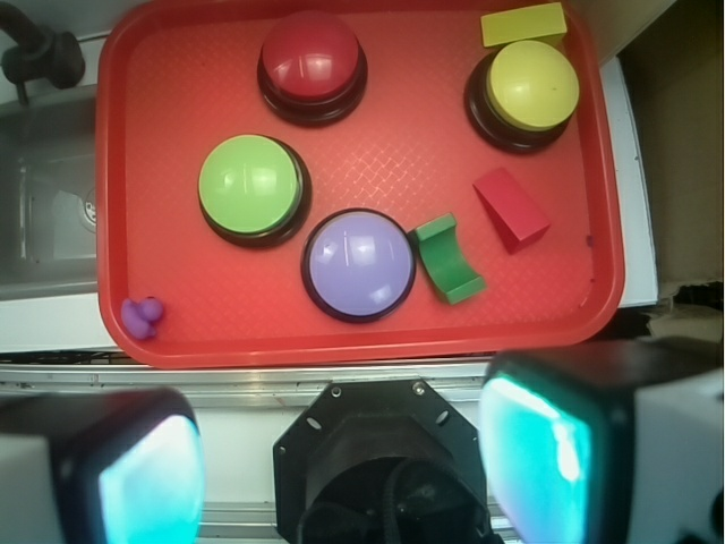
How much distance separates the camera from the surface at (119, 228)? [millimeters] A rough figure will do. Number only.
312
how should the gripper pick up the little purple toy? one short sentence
Close gently around its body from above, taking care not to hit the tray's raised rim beside it.
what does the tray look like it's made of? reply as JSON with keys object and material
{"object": "tray", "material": "plastic"}
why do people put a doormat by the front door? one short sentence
So people can wipe their shoes and keep dirt out of the house.
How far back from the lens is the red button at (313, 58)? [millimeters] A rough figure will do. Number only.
273
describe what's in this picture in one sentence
A top-down view of a red tray holding several round push buttons, a few coloured blocks and a small purple toy, next to a grey sink, with the gripper at the bottom of the frame.
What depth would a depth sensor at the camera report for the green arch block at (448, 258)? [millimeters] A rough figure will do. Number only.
292
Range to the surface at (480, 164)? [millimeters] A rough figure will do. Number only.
303
